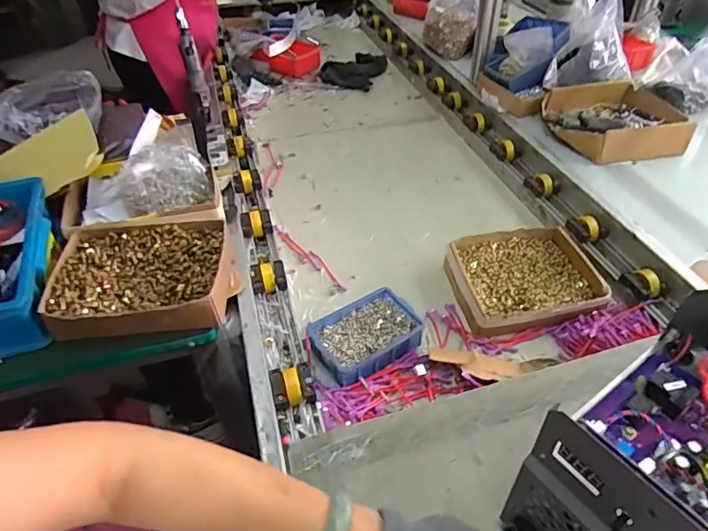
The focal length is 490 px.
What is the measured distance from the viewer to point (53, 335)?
0.633 metres

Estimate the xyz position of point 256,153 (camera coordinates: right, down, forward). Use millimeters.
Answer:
(-222, -259, 1136)

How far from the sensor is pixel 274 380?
0.615 metres

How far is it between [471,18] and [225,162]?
822 millimetres

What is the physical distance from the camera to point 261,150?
3.804 feet

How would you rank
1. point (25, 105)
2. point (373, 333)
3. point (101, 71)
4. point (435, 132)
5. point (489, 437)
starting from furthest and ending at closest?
point (101, 71) → point (435, 132) → point (25, 105) → point (373, 333) → point (489, 437)

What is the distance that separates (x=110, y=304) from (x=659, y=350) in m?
0.627

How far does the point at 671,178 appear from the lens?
1.203 meters

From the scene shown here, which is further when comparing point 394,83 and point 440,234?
point 394,83

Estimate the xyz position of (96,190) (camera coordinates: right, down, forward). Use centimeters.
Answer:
(-43.7, -12.8, 85.5)

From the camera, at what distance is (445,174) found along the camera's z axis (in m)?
1.037

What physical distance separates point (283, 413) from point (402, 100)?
3.380 feet

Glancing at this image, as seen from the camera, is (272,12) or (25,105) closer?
(25,105)

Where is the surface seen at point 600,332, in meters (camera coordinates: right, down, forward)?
(0.355, 0.097, 0.679)

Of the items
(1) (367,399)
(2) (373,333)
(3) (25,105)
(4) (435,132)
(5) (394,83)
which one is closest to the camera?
(1) (367,399)

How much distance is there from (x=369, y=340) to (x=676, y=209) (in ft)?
1.972

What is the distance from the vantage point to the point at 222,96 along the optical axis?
130.2 cm

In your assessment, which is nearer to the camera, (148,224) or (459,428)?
(459,428)

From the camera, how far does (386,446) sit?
0.523 m

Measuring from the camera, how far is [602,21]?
99.9cm

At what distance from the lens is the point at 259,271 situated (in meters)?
0.772

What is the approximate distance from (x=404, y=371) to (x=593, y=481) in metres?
0.352

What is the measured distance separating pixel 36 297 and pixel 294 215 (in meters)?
0.463
